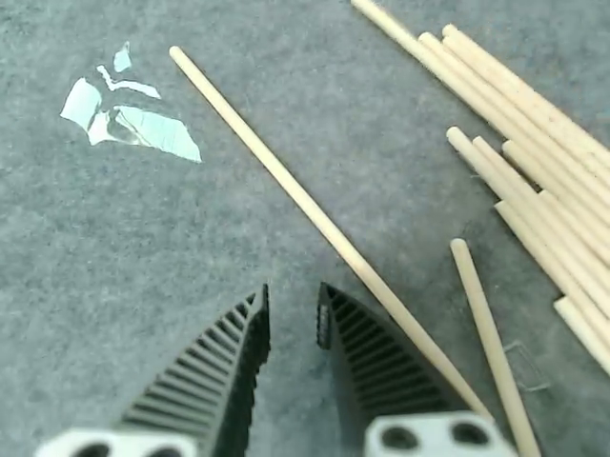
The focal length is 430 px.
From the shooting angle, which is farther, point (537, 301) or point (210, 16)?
point (210, 16)

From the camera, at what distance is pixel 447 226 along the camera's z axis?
16.5cm

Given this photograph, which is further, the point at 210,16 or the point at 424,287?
the point at 210,16

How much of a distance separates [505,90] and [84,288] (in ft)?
0.611

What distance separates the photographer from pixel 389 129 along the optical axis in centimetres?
17.9

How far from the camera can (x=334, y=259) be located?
164mm

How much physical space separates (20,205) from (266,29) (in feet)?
0.429

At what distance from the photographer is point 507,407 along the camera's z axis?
141 mm

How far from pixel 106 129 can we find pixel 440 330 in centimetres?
16.0

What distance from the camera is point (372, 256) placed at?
16.4 cm

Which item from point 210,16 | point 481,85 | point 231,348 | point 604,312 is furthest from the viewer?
point 210,16

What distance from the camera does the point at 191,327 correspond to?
160mm

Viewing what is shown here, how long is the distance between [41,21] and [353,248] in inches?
7.37

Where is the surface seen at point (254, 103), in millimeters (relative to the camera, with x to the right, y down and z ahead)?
(-21, -55, 187)

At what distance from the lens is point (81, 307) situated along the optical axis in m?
0.165

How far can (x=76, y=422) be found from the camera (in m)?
0.153

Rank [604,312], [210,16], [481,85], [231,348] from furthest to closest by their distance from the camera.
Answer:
[210,16] → [481,85] → [604,312] → [231,348]

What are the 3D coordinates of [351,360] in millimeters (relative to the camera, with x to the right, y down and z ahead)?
(11, 30, 97)

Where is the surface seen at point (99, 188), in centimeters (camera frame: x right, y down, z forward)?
(-8.5, -1.7, 17.9)

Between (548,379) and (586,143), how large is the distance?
9.1 cm

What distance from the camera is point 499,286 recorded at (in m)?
0.158

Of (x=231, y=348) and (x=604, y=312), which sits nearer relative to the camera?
(x=231, y=348)

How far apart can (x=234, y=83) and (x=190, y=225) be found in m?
0.067
